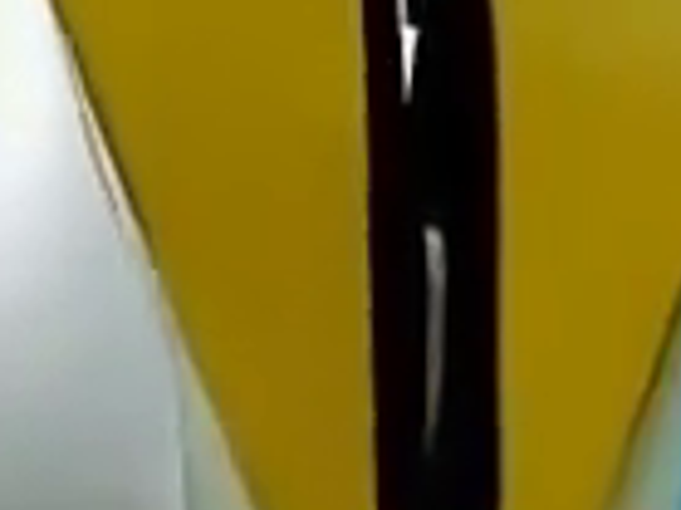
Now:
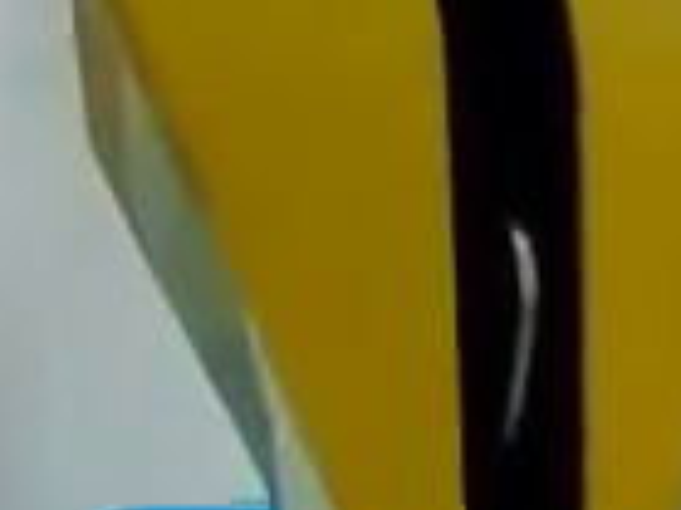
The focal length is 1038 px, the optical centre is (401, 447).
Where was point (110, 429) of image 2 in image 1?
hidden
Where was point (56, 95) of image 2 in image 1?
hidden
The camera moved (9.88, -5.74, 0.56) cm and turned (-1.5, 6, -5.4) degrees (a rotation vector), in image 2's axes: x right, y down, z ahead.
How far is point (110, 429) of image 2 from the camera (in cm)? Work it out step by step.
In image 1: hidden, so can't triangulate
Depth ~ 30.0 cm
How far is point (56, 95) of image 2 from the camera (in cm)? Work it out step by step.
In image 1: hidden, so can't triangulate
Depth ~ 47.4 cm
